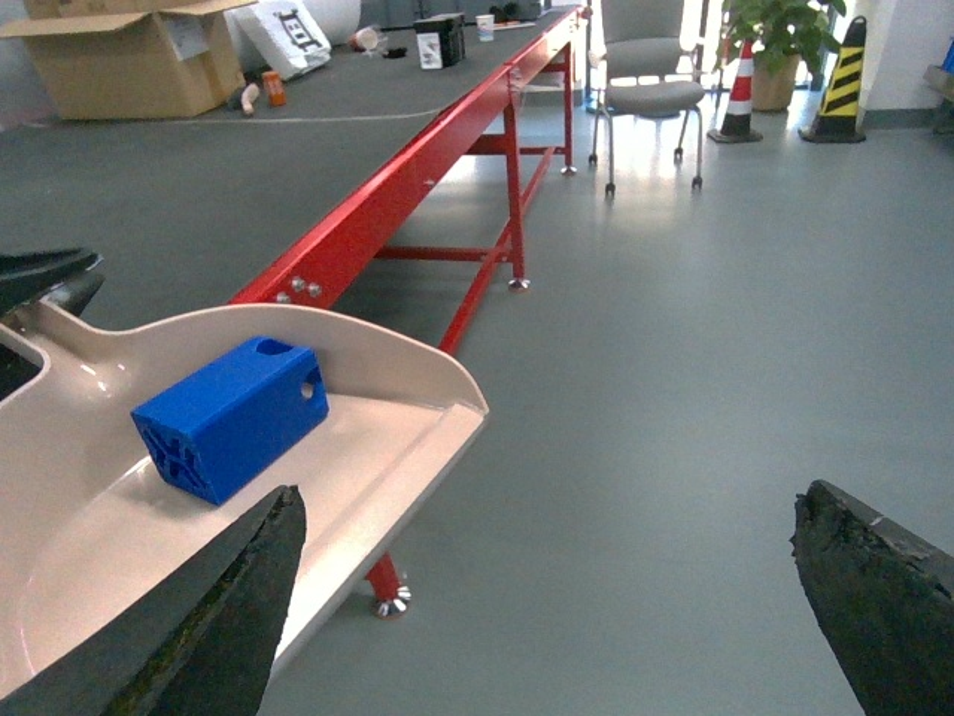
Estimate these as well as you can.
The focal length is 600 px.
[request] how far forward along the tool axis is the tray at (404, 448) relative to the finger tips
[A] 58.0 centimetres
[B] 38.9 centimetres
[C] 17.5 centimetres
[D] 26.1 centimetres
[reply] [C]
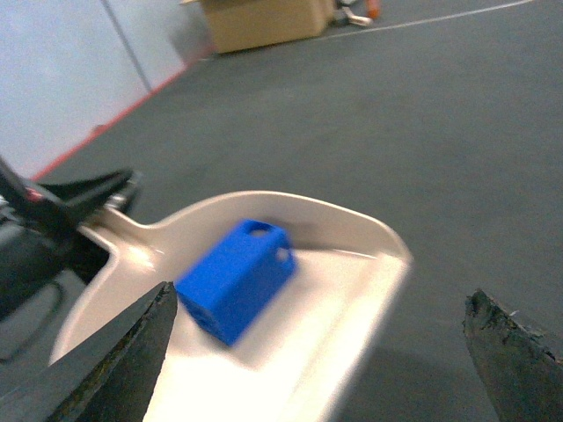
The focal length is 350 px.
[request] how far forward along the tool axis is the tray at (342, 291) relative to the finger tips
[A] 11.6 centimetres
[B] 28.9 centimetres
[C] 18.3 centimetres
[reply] [A]
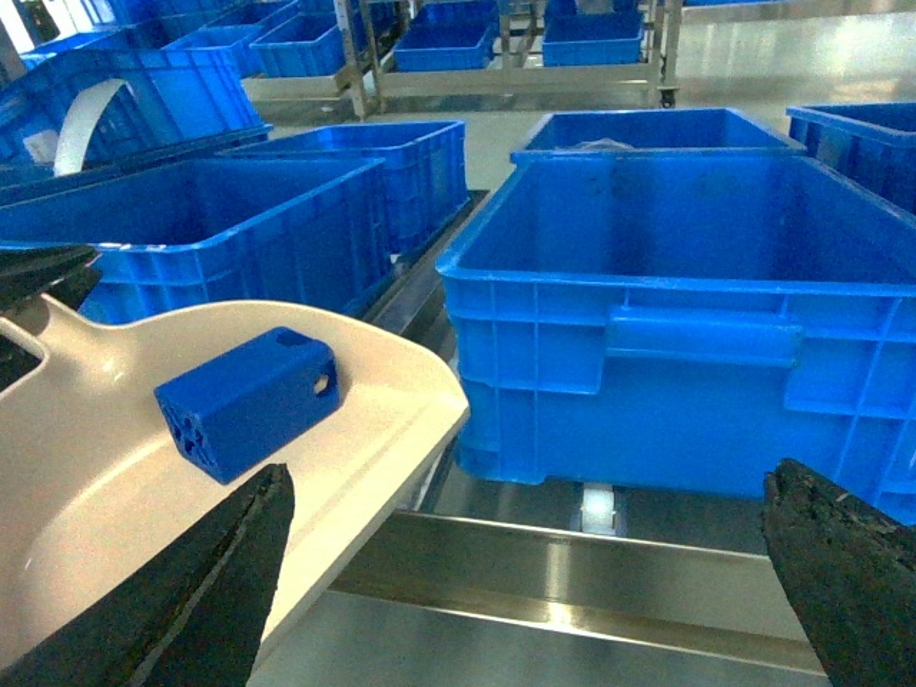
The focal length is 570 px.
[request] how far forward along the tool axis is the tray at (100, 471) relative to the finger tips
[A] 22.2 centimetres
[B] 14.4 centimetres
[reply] [B]
